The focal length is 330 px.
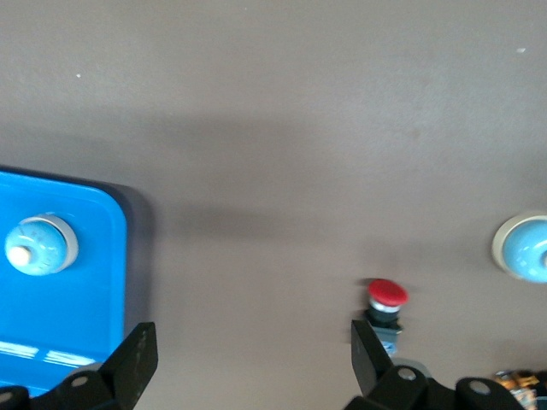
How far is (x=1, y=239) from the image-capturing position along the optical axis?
0.37 meters

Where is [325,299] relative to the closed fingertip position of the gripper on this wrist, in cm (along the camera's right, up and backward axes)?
(6.4, -4.0, -19.0)

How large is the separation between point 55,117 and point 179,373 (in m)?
0.32

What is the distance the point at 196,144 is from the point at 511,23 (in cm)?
29.8

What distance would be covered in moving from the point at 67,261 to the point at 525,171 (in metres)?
0.47

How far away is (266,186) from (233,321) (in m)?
0.16

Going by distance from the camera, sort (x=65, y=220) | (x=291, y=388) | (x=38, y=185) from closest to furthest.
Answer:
(x=38, y=185) < (x=65, y=220) < (x=291, y=388)

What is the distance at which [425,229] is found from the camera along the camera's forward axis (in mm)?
326

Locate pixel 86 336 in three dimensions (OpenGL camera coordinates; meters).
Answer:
(-0.224, -0.154, -0.389)

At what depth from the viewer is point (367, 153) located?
0.31 m

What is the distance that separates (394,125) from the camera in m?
0.31

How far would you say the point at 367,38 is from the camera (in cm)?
29.1

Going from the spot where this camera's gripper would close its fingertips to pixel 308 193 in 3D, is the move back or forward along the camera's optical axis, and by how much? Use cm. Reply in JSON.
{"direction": "forward", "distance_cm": 16.4}

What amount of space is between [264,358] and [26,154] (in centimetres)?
34.0

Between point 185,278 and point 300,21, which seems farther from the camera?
point 185,278

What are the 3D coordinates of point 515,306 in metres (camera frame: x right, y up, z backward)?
(0.247, -0.103, -0.337)

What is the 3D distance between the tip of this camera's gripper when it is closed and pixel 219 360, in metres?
0.26

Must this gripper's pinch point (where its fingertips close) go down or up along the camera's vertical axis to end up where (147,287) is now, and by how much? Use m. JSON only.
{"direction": "down", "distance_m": 0.031}

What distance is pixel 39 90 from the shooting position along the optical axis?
328 millimetres

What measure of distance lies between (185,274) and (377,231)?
20.9 centimetres

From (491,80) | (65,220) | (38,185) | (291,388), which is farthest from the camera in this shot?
(291,388)

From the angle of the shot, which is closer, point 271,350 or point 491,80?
point 491,80

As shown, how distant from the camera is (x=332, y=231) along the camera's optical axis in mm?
335

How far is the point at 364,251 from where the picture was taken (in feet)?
1.11

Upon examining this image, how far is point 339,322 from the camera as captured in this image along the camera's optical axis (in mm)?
358

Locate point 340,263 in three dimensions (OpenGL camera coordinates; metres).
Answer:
(0.067, -0.059, -0.342)
